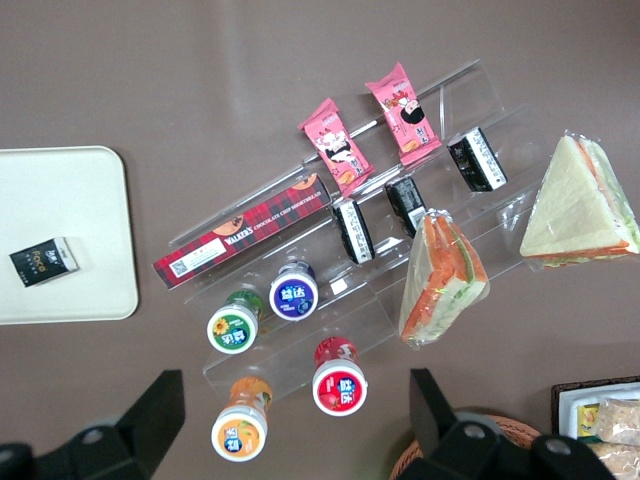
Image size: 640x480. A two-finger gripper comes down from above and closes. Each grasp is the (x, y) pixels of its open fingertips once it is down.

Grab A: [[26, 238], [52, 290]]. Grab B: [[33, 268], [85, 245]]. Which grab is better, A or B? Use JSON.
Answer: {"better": "A", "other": "finger_hits_object"}

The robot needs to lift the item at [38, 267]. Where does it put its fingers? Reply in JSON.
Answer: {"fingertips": [[39, 238], [60, 283]]}

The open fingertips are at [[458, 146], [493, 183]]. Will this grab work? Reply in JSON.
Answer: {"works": false, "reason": "too_narrow"}

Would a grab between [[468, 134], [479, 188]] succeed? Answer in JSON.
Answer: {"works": false, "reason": "too_narrow"}

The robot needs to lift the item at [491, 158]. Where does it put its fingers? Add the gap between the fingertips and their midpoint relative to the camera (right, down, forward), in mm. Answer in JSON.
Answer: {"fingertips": [[450, 176], [497, 146]], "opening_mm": 67, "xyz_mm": [183, -97, 469]}

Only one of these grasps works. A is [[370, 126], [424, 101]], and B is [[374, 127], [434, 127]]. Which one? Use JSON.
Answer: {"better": "A", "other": "blocked"}

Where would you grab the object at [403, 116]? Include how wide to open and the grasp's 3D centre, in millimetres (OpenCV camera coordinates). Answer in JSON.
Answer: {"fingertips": [[373, 136], [427, 102]], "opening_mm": 87, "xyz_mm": [106, -168, 534]}

